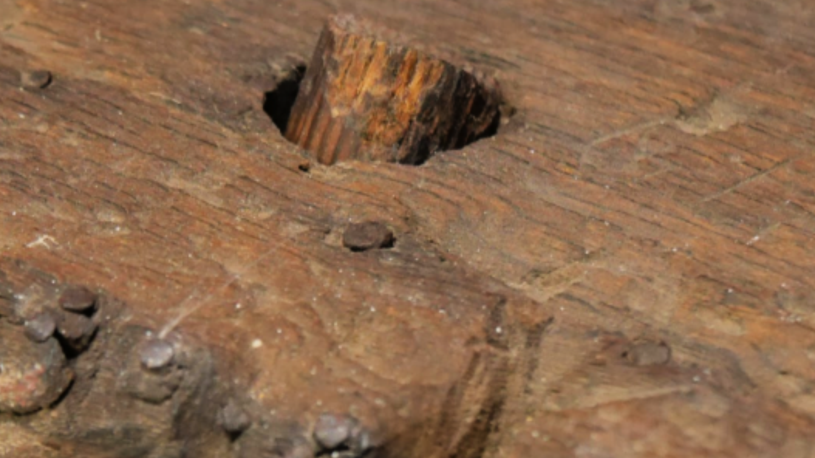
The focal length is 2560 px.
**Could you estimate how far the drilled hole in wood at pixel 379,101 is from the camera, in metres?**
0.459

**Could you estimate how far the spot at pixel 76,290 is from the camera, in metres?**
0.419

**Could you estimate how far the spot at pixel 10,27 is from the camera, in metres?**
0.496

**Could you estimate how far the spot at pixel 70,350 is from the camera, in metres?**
0.416

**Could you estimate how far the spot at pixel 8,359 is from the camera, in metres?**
0.416

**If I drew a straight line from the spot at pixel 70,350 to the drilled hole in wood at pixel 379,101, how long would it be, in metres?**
0.083

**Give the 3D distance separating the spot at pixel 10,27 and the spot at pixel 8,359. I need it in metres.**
0.105

